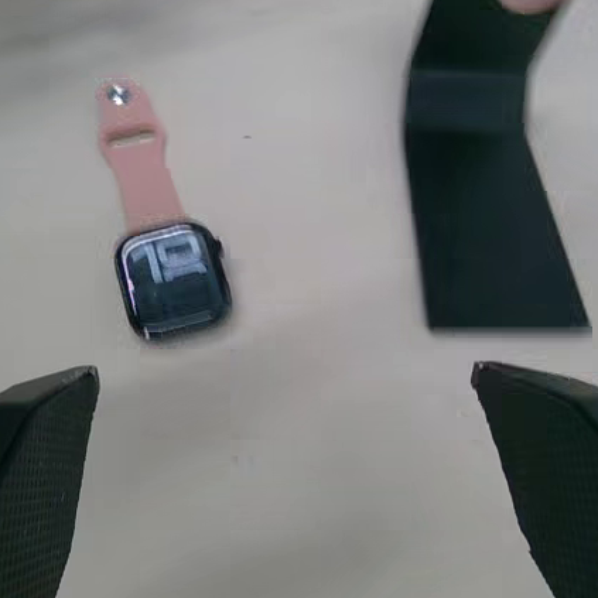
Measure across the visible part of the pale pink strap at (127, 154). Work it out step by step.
Actual size ≈ 2.4 cm
Endpoints: (106, 160), (164, 145)
Size in the image = sqrt((164 - 106)^2 + (160 - 145)^2) = 60 px
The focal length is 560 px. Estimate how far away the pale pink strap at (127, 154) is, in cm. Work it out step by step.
Depth = focal length * actual size / size in the image = 560 * 2.4 / 60 = 22.4 cm
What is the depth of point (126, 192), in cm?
21.4
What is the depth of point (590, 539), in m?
0.070
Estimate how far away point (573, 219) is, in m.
0.209
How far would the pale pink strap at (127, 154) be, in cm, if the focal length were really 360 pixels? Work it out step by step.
Depth = focal length * actual size / size in the image = 360 * 2.4 / 60 = 14.4 cm
